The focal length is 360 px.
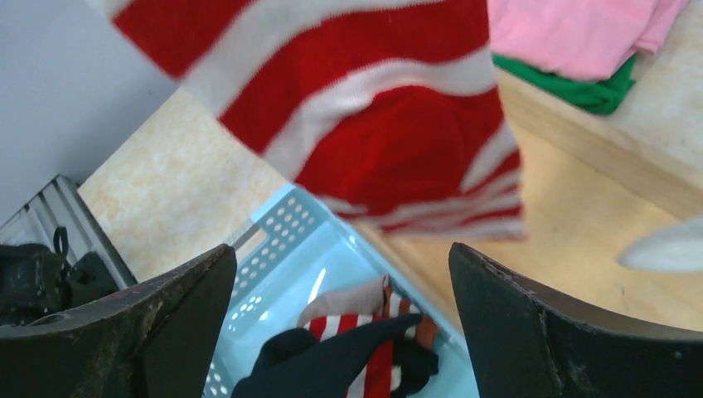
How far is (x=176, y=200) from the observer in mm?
517

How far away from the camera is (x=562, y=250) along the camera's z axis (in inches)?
13.13

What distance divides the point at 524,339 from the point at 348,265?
0.311 meters

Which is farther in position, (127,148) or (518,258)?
(127,148)

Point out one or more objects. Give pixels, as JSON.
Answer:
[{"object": "striped sock", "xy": [366, 109]}]

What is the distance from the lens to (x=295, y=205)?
37.5 cm

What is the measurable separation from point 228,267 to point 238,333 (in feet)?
0.980

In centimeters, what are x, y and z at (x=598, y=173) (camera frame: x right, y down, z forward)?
(24.6, -2.8, 35.3)

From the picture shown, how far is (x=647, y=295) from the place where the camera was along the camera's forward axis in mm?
299

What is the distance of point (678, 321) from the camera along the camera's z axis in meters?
0.286

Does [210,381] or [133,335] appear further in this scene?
[210,381]

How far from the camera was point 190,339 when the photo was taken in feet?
0.344

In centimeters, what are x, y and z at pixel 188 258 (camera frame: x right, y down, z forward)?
(-21.3, 7.4, 46.7)

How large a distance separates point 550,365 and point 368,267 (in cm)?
31.1

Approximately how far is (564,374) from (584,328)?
1.2cm

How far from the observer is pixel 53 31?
1.692 feet

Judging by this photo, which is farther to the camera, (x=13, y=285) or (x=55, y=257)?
(x=55, y=257)

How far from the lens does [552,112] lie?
350 mm
